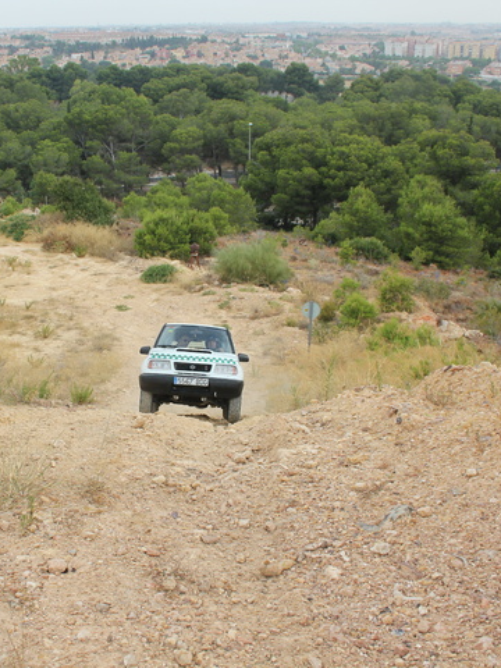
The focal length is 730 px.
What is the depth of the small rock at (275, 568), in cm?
460.2
